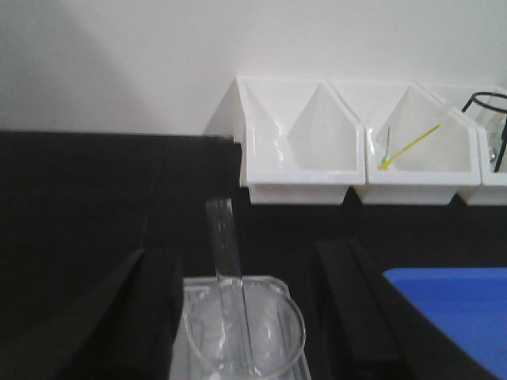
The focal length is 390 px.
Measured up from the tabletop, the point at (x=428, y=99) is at 10.7 cm.
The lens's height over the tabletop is 32.1 cm.
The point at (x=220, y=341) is 9.9 cm above the tabletop.
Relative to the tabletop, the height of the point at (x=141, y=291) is 25.0 cm.
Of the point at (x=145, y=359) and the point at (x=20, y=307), the point at (x=145, y=359) is higher.
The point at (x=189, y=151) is 0.0 cm above the tabletop.
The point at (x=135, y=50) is 14.3 cm above the tabletop.
